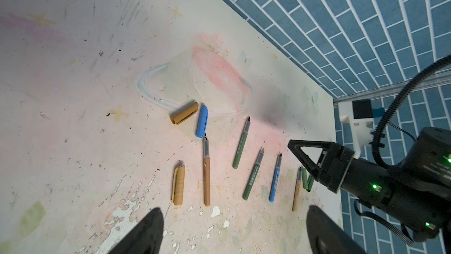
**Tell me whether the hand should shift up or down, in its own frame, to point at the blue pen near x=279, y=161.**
down

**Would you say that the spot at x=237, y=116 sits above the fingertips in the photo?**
yes

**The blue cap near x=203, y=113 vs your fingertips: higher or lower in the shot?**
higher

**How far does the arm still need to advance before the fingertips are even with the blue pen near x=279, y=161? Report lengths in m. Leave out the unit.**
0.292

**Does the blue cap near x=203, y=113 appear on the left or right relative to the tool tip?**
left

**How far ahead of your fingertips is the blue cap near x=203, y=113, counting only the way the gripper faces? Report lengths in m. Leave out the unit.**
0.230

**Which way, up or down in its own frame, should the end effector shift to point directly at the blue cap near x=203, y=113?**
down

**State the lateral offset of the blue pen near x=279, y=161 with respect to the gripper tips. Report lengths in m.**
right 0.118

